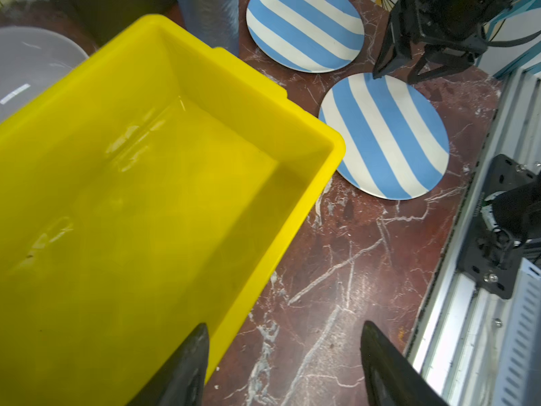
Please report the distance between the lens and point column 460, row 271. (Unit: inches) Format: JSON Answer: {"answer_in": 11.1}
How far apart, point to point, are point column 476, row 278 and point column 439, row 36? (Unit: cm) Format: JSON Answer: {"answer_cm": 27.5}
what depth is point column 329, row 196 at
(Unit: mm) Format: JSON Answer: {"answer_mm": 305}
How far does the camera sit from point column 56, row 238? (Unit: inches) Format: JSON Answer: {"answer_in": 10.3}
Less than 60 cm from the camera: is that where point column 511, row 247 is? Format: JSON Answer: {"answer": true}
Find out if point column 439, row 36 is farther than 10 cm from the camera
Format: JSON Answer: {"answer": true}
